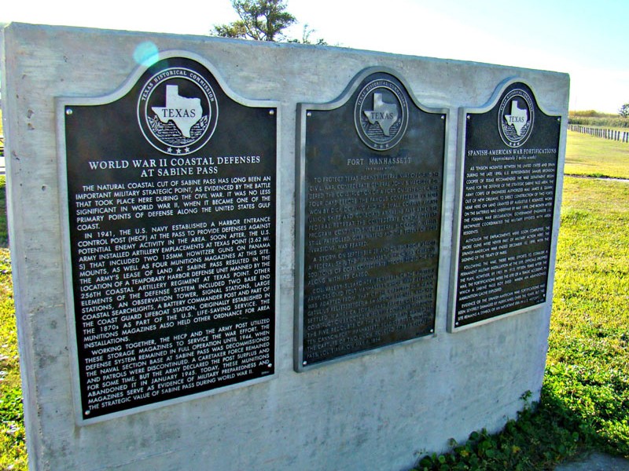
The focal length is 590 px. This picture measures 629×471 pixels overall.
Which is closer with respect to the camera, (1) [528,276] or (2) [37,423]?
(2) [37,423]

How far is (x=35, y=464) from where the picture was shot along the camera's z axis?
322 centimetres

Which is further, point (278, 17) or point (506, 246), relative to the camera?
point (278, 17)

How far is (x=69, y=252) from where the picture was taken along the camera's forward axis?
297 cm

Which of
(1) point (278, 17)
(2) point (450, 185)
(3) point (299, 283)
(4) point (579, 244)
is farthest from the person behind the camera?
(1) point (278, 17)

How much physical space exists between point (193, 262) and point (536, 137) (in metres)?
3.15

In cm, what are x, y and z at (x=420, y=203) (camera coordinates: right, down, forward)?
(77, -23, 428)

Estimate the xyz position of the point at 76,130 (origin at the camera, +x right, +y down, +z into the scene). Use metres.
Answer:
(-1.17, -0.52, 2.90)

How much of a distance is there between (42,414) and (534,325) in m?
4.12

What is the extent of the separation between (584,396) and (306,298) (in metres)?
3.45

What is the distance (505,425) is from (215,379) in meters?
3.09

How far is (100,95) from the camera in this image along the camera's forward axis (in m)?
2.96

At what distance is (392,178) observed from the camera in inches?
160

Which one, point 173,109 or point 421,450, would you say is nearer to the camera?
point 173,109

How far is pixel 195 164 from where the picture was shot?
10.6ft

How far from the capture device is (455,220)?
14.8ft

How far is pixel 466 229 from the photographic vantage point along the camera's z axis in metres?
4.60

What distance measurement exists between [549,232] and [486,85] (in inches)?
59.2

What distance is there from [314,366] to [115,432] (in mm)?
1301

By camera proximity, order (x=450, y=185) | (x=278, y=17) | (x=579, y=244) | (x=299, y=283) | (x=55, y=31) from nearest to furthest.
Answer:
1. (x=55, y=31)
2. (x=299, y=283)
3. (x=450, y=185)
4. (x=579, y=244)
5. (x=278, y=17)

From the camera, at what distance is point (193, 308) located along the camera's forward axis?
338cm

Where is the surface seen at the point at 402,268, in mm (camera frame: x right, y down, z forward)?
(636, 237, 4281)

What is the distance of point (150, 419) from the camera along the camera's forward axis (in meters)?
3.42
